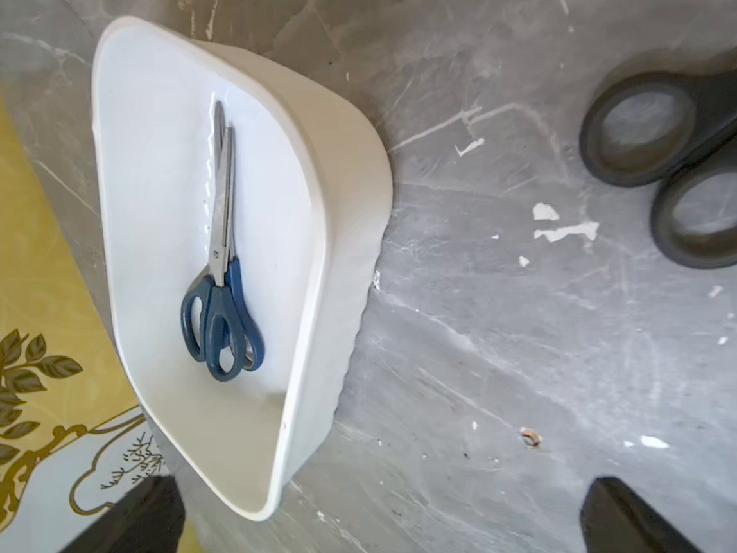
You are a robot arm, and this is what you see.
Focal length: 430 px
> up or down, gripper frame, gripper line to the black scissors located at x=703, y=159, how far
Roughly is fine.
Up 5cm
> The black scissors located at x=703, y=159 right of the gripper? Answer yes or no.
Yes
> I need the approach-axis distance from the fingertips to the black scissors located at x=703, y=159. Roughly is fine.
7cm
